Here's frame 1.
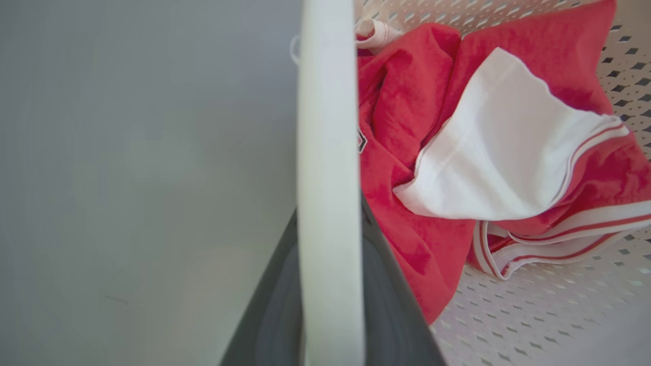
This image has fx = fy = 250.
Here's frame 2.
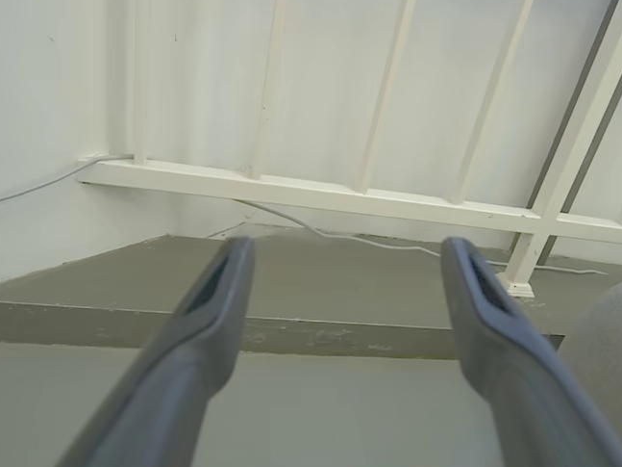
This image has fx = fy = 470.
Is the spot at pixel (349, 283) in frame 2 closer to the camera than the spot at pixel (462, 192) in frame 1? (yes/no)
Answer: No
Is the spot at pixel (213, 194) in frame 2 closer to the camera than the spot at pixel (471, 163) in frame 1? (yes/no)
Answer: No
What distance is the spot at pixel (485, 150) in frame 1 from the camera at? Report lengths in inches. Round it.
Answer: 5 in
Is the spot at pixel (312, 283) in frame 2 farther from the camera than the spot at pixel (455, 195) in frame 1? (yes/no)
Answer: Yes
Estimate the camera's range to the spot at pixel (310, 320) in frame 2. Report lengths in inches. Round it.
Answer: 31 in
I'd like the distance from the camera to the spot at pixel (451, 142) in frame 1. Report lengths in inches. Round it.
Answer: 5 in
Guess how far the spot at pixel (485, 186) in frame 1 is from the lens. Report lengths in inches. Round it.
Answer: 5 in
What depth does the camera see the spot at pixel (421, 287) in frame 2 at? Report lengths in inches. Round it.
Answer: 37 in
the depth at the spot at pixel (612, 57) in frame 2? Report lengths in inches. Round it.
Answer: 30 in
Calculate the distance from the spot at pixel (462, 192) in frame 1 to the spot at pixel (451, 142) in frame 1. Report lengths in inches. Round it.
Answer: 1 in
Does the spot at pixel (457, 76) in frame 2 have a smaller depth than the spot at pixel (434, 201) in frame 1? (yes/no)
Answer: No
